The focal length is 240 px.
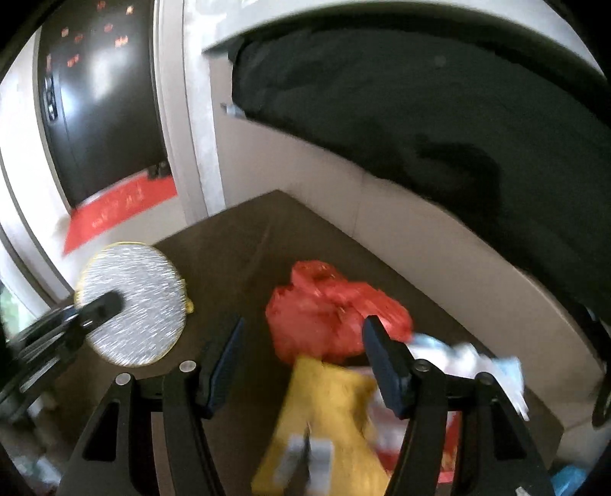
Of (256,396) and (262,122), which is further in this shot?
(262,122)

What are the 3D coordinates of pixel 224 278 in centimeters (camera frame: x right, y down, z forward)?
(-8.7, 2.2, 25.0)

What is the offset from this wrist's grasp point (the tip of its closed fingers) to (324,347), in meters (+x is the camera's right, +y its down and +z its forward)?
(0.012, 0.021, 0.016)

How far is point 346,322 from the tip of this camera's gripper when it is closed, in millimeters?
34

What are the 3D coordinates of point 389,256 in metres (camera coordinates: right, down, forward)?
(0.103, -0.003, 0.269)

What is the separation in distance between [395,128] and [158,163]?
2.08 metres

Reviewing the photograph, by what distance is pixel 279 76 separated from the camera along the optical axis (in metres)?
0.25

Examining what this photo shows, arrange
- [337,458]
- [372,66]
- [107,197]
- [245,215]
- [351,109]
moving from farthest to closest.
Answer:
[107,197] → [245,215] → [351,109] → [372,66] → [337,458]

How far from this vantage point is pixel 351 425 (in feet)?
0.39

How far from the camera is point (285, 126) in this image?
0.30 m

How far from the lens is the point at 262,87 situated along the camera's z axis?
28.6 cm

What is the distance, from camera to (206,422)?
0.14m

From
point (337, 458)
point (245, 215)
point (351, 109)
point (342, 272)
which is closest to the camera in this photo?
point (337, 458)

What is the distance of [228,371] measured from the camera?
82 mm

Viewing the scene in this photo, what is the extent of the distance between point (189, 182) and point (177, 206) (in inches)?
29.96

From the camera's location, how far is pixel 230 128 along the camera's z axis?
0.46m

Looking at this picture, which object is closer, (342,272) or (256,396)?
(256,396)

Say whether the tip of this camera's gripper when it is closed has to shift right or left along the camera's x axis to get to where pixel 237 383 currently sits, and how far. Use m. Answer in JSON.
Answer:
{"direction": "left", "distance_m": 0.057}

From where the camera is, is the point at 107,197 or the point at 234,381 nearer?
the point at 234,381

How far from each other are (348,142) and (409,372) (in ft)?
0.73

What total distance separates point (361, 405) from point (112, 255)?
0.706ft

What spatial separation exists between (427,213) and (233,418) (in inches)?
9.89

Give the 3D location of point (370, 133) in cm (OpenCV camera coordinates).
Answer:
(6.3, -11.8, 19.3)

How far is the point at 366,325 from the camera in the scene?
108mm

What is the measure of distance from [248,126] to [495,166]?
42.3cm

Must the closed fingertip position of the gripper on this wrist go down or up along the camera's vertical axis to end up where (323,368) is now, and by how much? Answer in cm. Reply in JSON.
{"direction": "down", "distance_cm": 3.0}

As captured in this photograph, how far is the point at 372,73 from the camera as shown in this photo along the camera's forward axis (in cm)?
15.6
